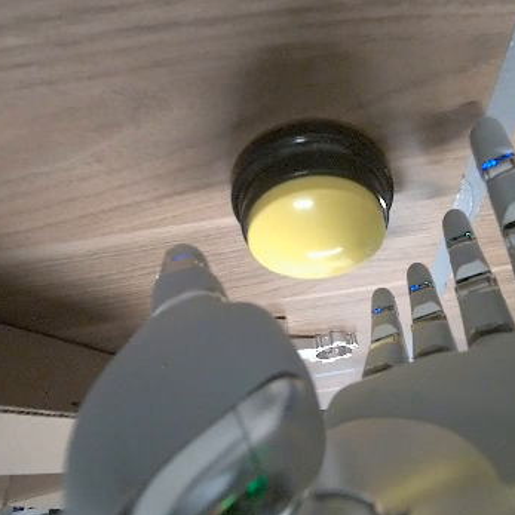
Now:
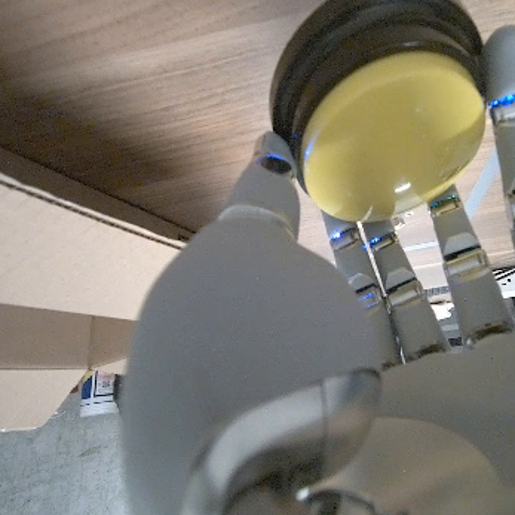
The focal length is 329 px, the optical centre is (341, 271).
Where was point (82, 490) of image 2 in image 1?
out of view
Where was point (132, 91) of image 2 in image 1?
[65, 266]
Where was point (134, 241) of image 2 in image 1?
[32, 419]
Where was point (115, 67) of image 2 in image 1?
[47, 252]
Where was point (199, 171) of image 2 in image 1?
[137, 316]
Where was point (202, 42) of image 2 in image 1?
[128, 236]
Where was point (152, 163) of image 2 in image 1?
[89, 312]
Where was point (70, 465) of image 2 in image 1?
out of view
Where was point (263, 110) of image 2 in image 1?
hidden
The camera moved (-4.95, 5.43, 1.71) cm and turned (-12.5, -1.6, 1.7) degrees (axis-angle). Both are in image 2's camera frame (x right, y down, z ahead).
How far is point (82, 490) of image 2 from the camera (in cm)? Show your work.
Match in image 1: out of view, so can't triangulate
Estimated depth ≈ 119.1 cm
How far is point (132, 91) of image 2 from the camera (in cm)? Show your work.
Match in image 1: (65, 266)
Lens distortion: small, but non-square pixels can throw off triangulation
Estimated depth ≈ 19.6 cm
